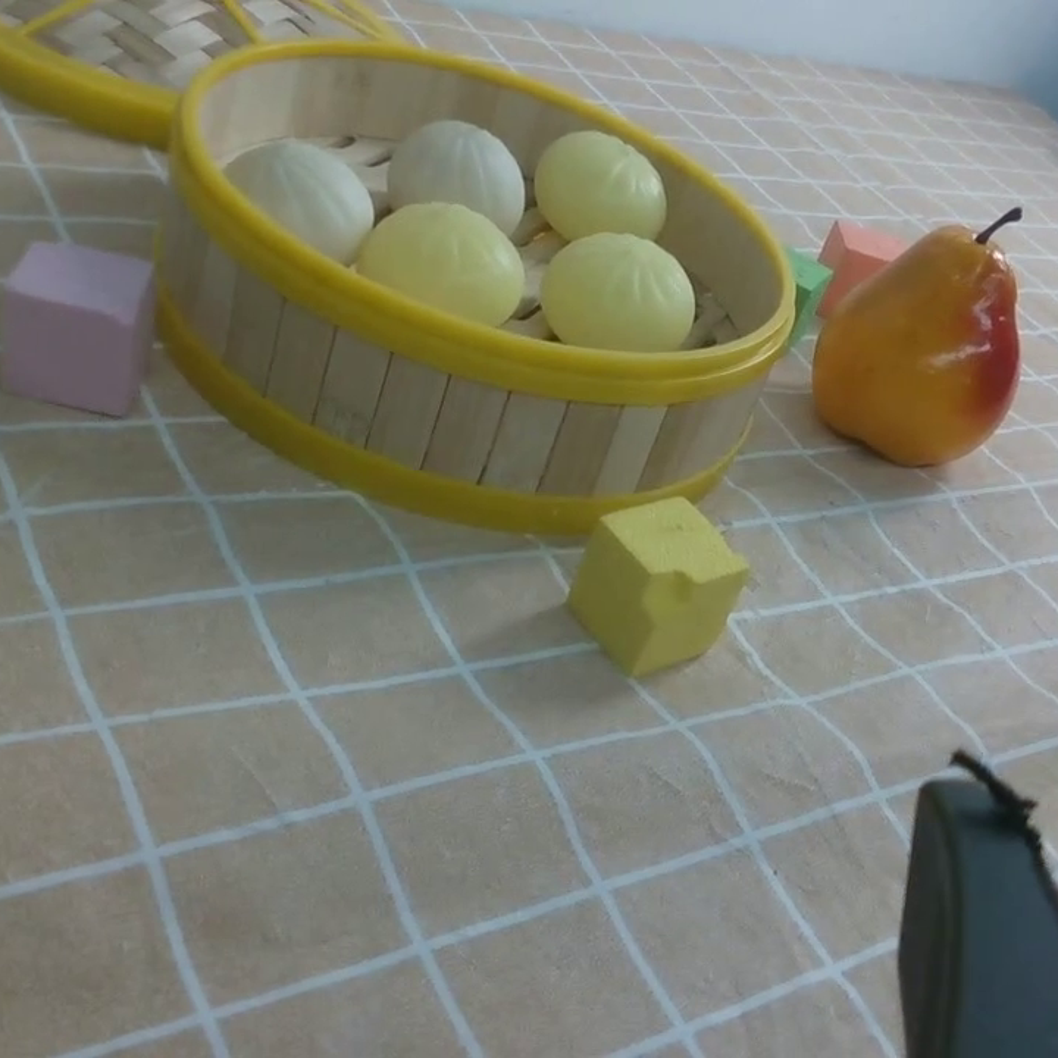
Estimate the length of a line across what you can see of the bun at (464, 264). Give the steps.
Actual size ~ 5.1 cm
Opposite edges: (377, 226), (524, 290)
Size in the image = sqrt((524 - 377)**2 + (290 - 226)**2) = 160 px
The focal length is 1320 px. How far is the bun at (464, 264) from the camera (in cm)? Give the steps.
Distance = focal length * actual size / size in the image = 1320 * 5.1 / 160 = 42.1 cm
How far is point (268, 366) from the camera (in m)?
0.401
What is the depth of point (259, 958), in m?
0.278
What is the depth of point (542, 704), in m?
0.364
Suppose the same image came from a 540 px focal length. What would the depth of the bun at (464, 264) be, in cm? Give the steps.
Distance = focal length * actual size / size in the image = 540 * 5.1 / 160 = 17.2 cm
